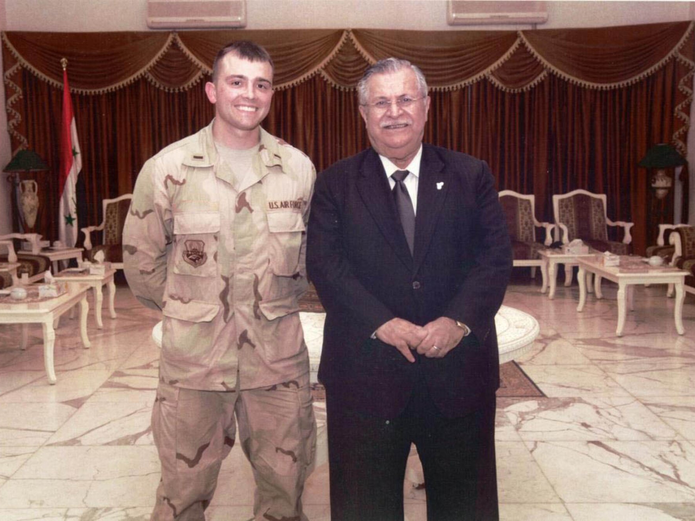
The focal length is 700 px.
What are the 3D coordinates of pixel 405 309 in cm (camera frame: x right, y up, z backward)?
(14, -12, -170)

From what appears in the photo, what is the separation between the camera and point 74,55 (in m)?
7.59

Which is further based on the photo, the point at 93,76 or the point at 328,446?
the point at 93,76

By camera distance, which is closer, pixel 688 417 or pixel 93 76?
pixel 688 417

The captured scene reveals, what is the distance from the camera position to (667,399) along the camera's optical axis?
12.3ft

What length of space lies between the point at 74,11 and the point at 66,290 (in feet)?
14.6

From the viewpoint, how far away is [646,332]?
531cm

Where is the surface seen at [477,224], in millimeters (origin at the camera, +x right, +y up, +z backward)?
(319, 90, -1739)

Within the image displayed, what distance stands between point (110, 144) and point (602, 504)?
6.86m

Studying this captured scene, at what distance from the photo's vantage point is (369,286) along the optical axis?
5.60 ft

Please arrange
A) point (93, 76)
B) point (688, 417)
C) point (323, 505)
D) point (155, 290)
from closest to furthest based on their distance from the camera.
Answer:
point (155, 290) < point (323, 505) < point (688, 417) < point (93, 76)

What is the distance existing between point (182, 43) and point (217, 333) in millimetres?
6385

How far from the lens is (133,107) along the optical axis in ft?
25.9

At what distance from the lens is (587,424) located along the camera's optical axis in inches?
133

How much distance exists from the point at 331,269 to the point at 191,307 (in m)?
0.47

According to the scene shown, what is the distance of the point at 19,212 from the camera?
302 inches

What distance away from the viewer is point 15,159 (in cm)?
717

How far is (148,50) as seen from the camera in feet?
24.9

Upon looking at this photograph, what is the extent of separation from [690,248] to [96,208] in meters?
6.20

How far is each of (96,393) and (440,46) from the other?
5413 millimetres

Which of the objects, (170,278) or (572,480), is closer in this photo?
(170,278)

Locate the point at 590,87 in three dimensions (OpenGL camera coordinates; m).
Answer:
(2.69, 1.92, -7.83)

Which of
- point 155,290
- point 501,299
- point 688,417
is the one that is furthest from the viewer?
point 688,417
